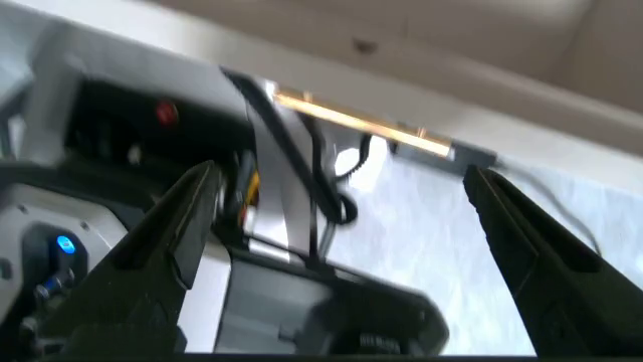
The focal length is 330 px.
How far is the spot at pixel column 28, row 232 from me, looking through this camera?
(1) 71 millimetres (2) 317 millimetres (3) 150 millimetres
2
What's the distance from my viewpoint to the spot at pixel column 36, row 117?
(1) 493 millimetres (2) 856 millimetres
1
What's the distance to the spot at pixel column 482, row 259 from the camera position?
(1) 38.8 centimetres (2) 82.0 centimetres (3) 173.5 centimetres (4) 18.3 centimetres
2
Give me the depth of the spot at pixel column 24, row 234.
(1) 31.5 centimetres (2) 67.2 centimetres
1
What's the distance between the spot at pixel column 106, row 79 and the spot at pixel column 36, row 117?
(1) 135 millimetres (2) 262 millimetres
1
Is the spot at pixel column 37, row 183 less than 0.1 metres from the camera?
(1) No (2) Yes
1
